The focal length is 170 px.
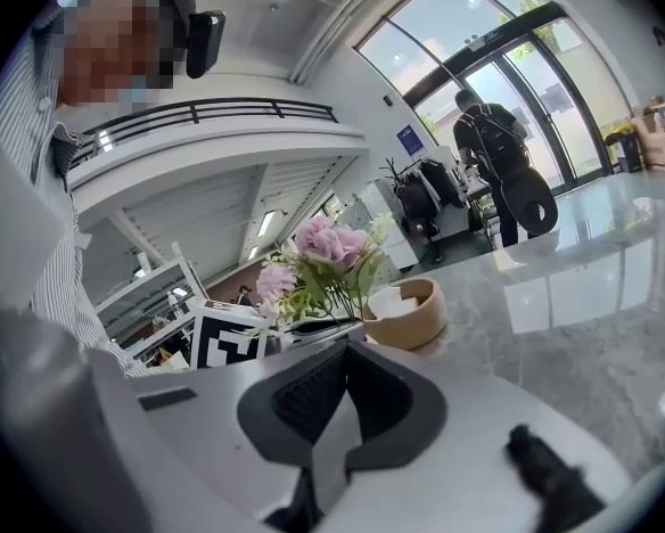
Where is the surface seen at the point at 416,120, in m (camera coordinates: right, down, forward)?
(1.342, -2.416, 2.090)

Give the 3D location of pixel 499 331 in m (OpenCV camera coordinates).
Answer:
(0.283, 0.118, 0.211)

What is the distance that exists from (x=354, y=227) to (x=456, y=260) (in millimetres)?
2101

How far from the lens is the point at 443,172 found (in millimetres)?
2059

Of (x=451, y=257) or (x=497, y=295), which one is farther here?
(x=451, y=257)

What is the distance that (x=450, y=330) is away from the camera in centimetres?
29.6

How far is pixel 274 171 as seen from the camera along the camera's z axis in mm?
2678

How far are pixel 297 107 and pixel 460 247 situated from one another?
3.75 m

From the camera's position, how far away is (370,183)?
2845 mm

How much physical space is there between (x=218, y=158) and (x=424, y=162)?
2.78m

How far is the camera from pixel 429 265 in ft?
8.12

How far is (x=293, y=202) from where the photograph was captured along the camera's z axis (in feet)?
14.28

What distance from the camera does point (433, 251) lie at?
8.241 ft

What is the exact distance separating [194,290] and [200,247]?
10.186 ft

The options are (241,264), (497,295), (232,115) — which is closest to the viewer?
(497,295)

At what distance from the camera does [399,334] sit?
308 millimetres

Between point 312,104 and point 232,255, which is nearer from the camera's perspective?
point 312,104

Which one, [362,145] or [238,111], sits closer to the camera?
[238,111]

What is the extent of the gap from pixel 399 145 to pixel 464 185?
1362mm

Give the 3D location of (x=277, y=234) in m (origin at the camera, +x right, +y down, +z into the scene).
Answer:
(-1.617, -0.933, 4.883)

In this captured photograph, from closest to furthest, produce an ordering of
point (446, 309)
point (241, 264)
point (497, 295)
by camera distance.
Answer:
point (497, 295) → point (446, 309) → point (241, 264)

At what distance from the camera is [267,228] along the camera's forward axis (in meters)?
4.30

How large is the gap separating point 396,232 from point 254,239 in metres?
3.56
